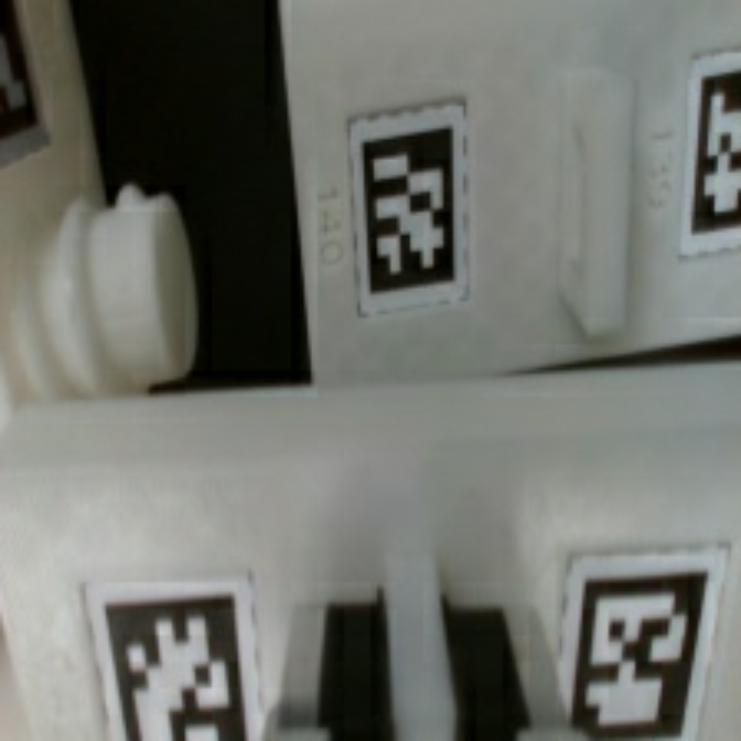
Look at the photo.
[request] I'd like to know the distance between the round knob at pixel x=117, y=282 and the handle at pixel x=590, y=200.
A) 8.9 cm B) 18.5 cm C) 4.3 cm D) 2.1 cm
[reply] A)
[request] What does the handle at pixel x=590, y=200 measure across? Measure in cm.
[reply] 1.5 cm
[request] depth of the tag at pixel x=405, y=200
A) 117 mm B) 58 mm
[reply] A)
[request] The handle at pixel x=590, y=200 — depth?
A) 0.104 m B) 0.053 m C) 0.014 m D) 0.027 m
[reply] A)
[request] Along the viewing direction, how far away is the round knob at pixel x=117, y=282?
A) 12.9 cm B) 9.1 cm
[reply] B)
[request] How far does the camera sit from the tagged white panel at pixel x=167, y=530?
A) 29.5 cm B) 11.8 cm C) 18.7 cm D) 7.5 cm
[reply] D)
